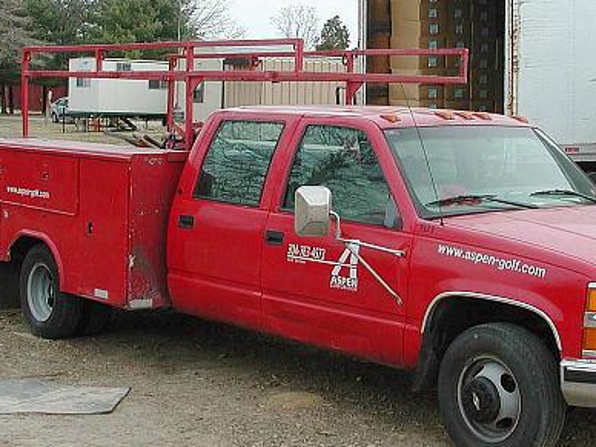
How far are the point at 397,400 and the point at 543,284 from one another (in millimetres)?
1810

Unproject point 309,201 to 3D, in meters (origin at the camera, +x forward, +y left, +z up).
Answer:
(5.93, -0.06, 0.11)

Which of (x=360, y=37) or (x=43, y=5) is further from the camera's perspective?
(x=43, y=5)

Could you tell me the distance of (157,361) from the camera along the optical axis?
7957 mm

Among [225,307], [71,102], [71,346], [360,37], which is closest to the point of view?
[225,307]

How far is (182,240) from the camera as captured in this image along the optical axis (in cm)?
741

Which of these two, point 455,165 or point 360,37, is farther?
point 360,37

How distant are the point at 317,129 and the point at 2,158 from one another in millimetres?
3122

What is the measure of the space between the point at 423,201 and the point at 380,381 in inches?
64.2

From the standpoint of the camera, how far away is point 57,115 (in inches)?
2191

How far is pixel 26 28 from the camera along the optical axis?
61.5 meters

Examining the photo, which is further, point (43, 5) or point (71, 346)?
point (43, 5)

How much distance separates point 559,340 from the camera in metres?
5.33

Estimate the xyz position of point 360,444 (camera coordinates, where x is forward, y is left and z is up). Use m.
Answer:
(6.13, -0.33, -1.15)

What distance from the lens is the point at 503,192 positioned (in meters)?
6.45

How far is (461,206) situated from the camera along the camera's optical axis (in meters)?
6.17

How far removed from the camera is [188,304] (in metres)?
7.42

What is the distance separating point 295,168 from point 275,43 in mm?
1461

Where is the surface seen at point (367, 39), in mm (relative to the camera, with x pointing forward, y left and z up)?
(13889, -841, 2218)

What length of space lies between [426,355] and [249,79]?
2724 mm

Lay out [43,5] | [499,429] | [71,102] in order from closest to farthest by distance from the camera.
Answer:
[499,429]
[71,102]
[43,5]

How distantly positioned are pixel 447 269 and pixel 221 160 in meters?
2.07

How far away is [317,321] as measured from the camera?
6488 mm
